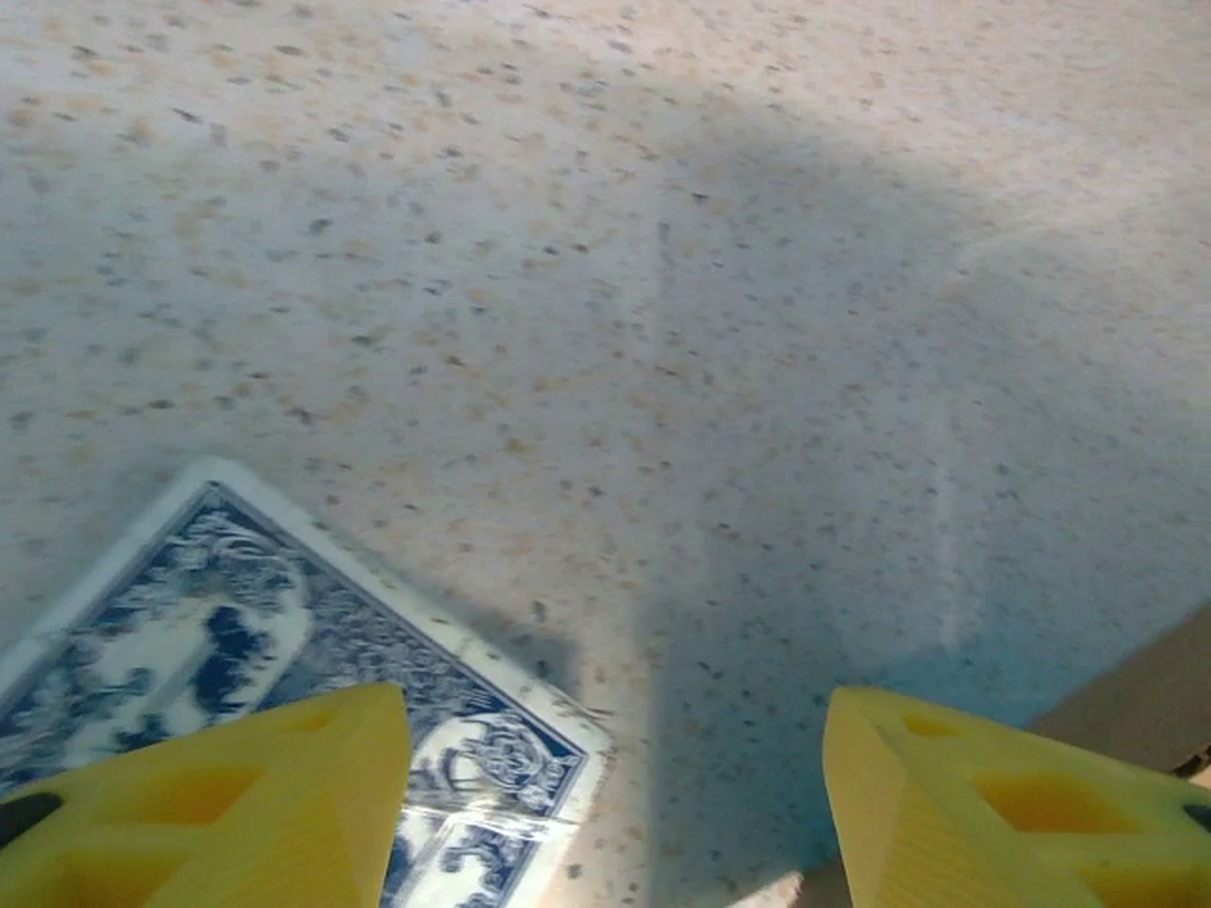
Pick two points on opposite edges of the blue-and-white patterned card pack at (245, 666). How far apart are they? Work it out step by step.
Real size ≈ 9.2 cm
Edge pixels: (47, 609), (604, 769)
Size in pixels = √((604 − 47)² + (769 − 609)²) = 580 px
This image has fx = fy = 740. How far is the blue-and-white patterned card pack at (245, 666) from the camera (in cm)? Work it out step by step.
Depth = focal length × real size / size in pixels = 740 × 9.2 / 580 = 11.7 cm
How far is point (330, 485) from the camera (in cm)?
14.1
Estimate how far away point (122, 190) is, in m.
0.13
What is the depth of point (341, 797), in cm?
7.4
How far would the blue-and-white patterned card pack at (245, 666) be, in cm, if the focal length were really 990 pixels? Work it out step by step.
Depth = focal length × real size / size in pixels = 990 × 9.2 / 580 = 15.7 cm
